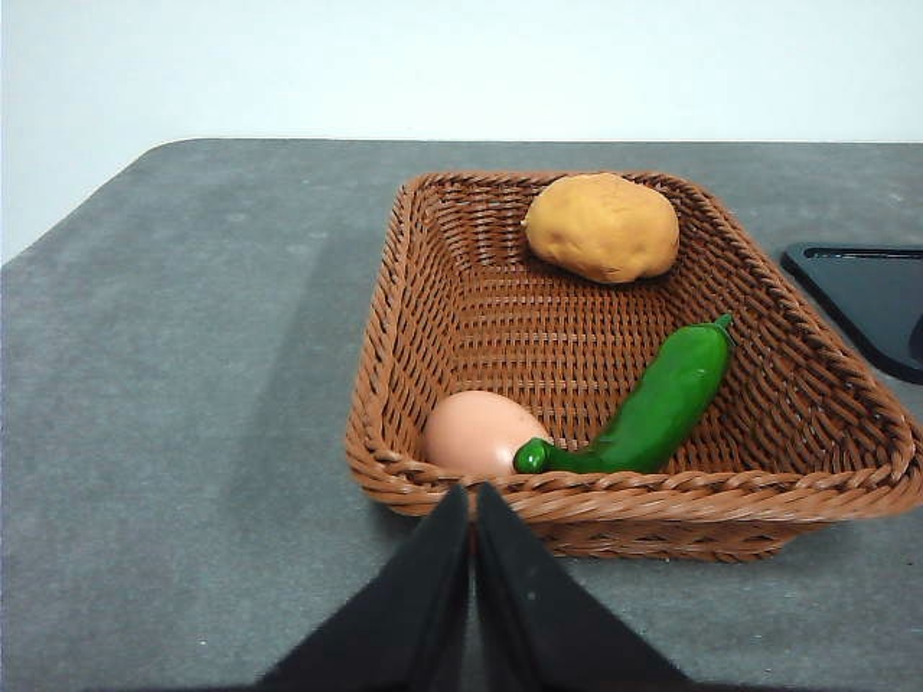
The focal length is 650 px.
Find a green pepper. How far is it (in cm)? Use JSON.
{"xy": [674, 392], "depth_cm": 27.8}
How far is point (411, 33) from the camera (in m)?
0.650
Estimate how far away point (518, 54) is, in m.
0.666
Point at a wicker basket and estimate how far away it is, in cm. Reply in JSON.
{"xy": [802, 446], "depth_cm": 25.7}
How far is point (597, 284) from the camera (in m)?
0.415
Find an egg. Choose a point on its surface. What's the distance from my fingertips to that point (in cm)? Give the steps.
Where the fingertips would meet: pixel (477, 503), depth ≈ 12.3 cm
Egg: pixel (476, 428), depth ≈ 24.4 cm
Forward = object depth - fingertip depth = 24.4 - 12.3 = 12.1 cm
Right of the fingertips ≈ 0.1 cm
Down from the fingertips ≈ 0.1 cm
Straight-line distance = √(forward² + right² + down²) = √(12.1² + 0.1² + 0.1²) = 12.1 cm
